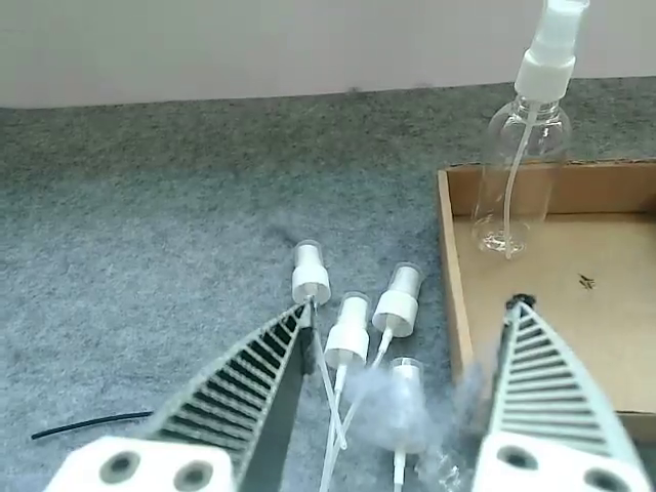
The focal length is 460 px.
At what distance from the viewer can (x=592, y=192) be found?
290 mm

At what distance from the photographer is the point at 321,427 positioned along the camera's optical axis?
232mm

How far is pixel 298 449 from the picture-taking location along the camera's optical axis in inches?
8.89

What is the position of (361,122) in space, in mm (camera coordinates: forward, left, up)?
(401, -29, 107)

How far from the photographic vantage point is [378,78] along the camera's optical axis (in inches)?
16.71

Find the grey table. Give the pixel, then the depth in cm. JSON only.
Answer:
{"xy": [155, 257], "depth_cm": 32.1}

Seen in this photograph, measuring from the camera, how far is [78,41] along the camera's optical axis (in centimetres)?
42.3

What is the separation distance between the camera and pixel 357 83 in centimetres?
42.9

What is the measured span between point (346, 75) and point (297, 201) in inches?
5.99

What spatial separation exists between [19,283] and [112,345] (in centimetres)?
9.9

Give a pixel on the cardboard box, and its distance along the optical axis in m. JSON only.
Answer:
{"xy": [451, 267], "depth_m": 0.239}

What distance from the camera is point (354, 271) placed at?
0.29 metres

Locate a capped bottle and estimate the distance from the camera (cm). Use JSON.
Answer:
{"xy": [523, 154], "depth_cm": 23.5}

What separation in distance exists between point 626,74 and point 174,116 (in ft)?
1.33

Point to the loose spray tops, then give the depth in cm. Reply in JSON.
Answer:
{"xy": [349, 330], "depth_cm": 24.5}

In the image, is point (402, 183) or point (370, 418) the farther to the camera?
point (402, 183)

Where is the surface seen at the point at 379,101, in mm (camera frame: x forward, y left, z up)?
(419, -47, 130)

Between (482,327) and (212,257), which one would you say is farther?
(212,257)

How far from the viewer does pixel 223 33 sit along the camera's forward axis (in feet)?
1.33

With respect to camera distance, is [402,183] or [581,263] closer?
[581,263]

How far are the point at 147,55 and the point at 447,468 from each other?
415 millimetres
